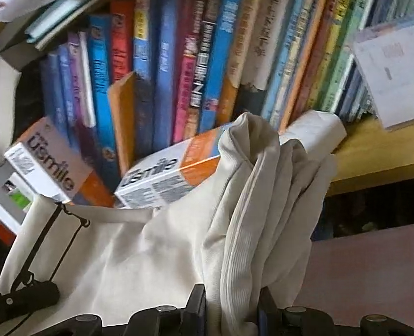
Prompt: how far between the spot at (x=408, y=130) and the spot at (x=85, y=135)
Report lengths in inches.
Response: 13.4 inches

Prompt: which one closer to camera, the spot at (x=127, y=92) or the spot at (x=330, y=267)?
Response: The spot at (x=330, y=267)

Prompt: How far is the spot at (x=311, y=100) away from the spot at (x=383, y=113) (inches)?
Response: 2.5 inches

